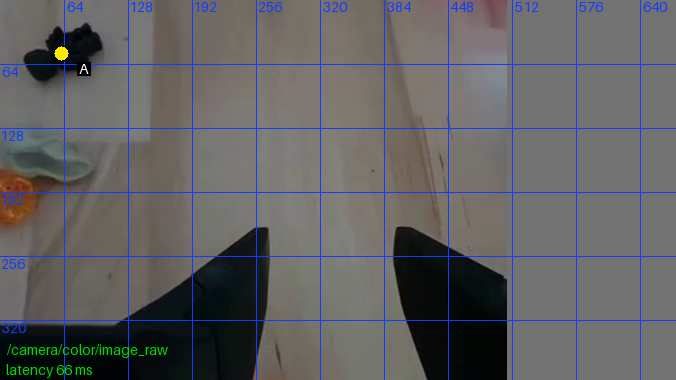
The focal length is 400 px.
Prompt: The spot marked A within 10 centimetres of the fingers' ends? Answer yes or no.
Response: No

